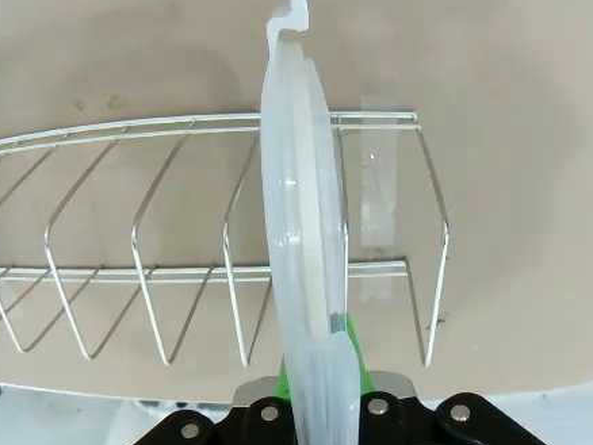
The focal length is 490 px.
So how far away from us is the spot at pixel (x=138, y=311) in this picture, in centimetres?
The spot at pixel (x=138, y=311) sits about 30.7 cm away.

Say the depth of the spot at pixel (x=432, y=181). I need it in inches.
The depth is 9.8 in.

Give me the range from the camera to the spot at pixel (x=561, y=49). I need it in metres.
It's about 0.208 m away.

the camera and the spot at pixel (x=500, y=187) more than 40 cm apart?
no

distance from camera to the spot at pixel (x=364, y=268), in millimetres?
275 mm.

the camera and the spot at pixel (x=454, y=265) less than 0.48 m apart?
yes

